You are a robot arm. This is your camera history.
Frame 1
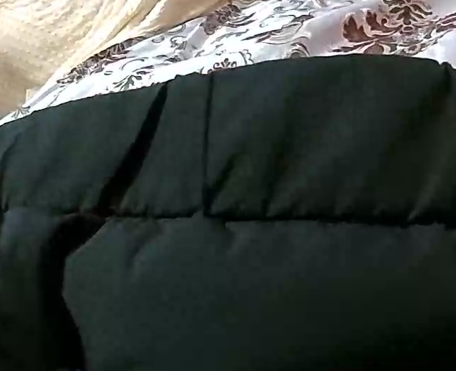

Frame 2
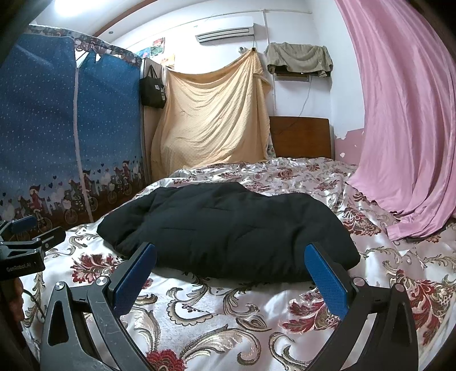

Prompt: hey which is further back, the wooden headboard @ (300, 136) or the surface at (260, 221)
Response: wooden headboard @ (300, 136)

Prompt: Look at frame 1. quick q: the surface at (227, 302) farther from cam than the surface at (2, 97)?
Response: no

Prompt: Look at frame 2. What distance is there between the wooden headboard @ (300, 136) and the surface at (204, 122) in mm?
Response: 1050

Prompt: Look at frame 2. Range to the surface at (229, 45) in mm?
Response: 1685

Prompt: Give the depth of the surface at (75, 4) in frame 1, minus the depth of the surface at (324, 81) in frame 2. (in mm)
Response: -632

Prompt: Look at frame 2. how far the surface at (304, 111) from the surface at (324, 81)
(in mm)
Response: 515

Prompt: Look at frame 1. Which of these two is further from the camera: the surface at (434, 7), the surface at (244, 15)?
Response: surface at (244, 15)

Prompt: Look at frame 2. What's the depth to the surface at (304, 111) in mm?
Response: 1738

